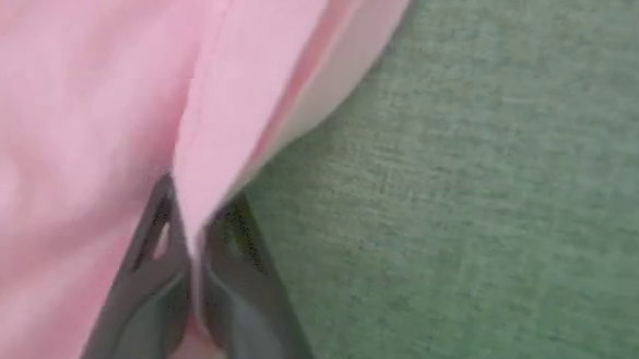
At what distance from the camera does the spot at x=405, y=253 appear in mm? Digits only.
Answer: 95
distance from camera to the spot at x=476, y=230 in mm? Digits only.
Answer: 93
What distance separates the spot at x=415, y=111 from the camera in mm? Digits only.
Answer: 93
